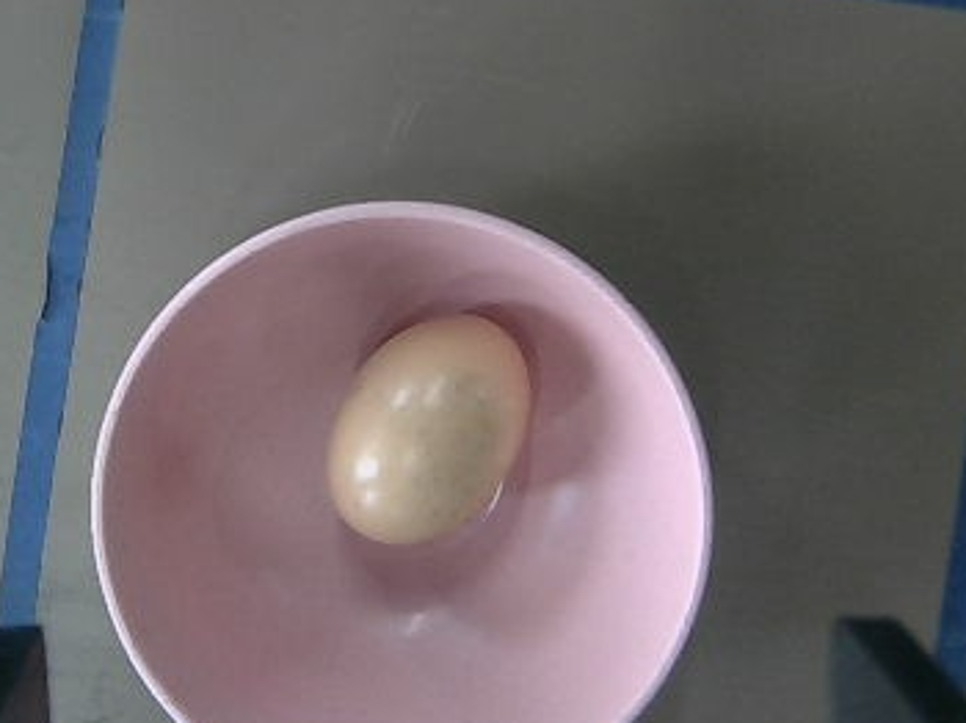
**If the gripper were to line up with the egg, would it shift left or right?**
Right.

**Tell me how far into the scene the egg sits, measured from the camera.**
Roughly 29.7 cm.

